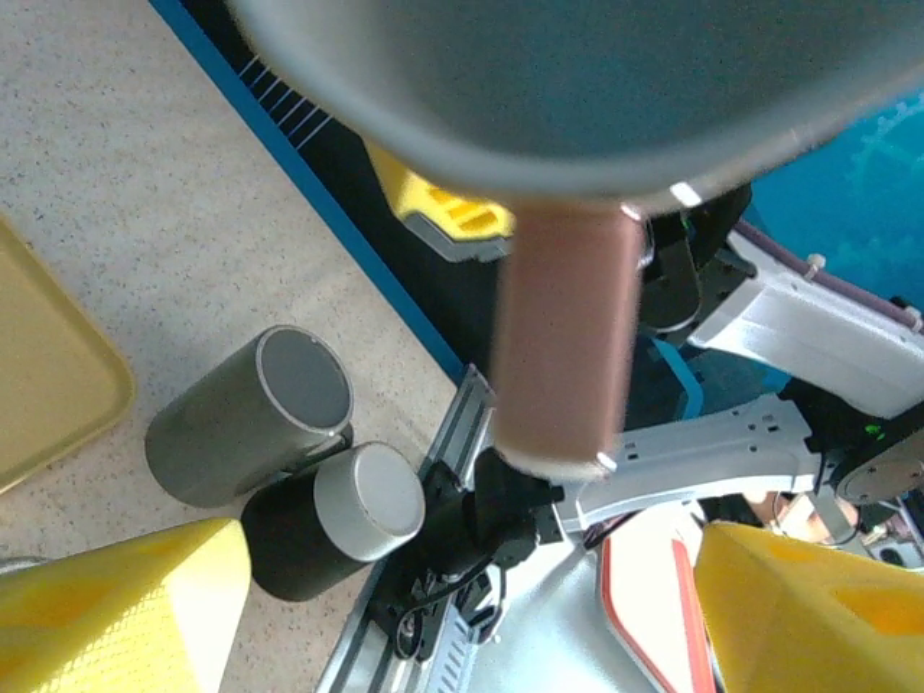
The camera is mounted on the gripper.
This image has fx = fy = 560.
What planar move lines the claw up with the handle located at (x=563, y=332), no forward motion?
Right: 1.0 centimeters, then up: 4.7 centimeters
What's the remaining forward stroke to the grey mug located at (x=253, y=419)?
19.3 centimeters
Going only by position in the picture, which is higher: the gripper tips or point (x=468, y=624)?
The gripper tips
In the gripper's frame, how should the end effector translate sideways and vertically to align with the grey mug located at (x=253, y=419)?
Left: 12.3 centimeters, then down: 10.8 centimeters
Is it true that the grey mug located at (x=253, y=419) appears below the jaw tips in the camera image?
No
